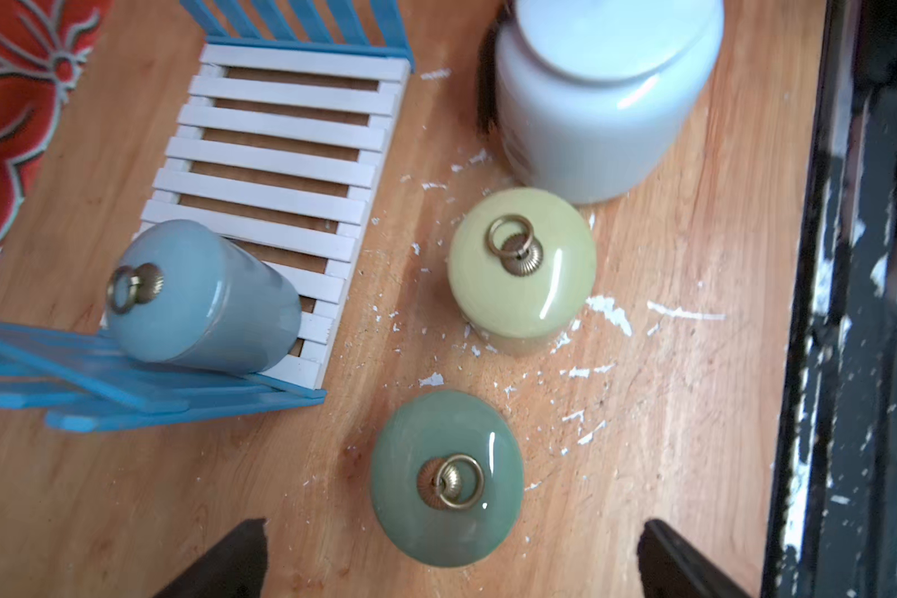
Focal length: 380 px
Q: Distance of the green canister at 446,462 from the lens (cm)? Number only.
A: 18.0
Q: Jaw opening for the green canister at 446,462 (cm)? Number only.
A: 7.7
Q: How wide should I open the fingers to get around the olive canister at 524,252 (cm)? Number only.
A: 7.9
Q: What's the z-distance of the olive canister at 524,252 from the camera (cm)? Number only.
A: 19.1
